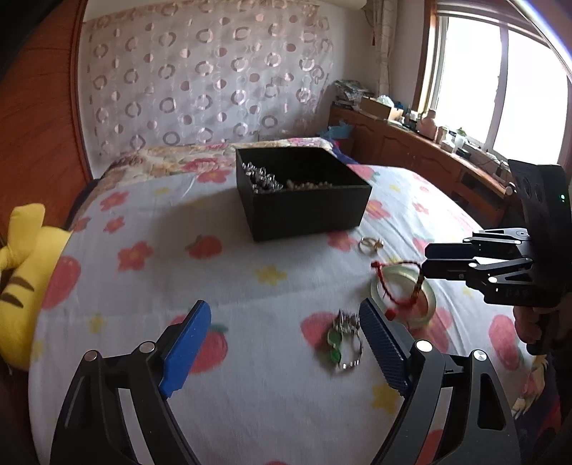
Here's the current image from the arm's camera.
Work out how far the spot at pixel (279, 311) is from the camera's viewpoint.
164 millimeters
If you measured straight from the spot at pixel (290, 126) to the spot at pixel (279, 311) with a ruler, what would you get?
2150 millimeters
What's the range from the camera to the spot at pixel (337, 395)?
117 millimeters
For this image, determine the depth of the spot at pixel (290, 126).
1947 millimeters
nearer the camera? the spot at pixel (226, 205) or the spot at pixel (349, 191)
The spot at pixel (349, 191)
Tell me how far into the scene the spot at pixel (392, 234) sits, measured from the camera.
253 millimeters
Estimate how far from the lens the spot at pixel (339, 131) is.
1711 millimeters
